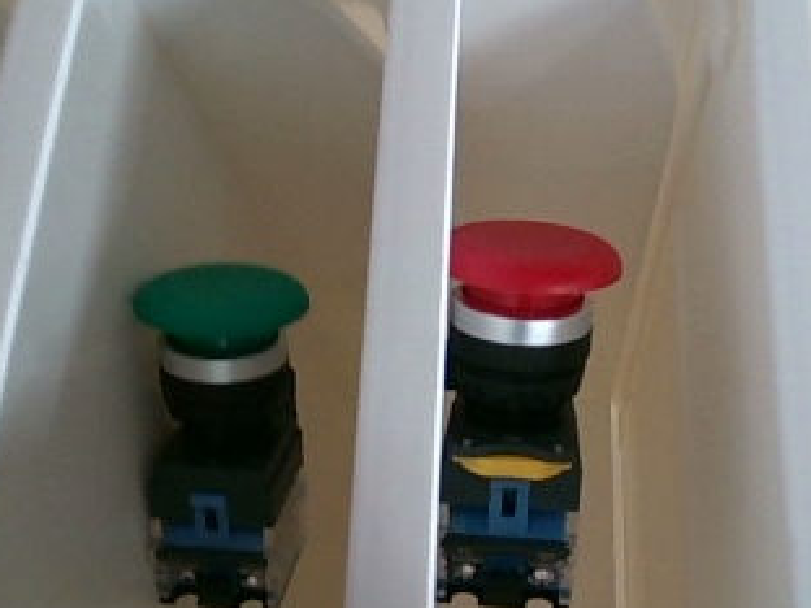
1. A guess about which side of the red-capped button seen at (x=528, y=271) the green-capped button seen at (x=217, y=310) is on turned out correct. Which side was guessed, right or left?
Left
2. If the goal is to get the green-capped button seen at (x=217, y=310) farther from the photo's vertical midline, should I tap its right or left side?
Right
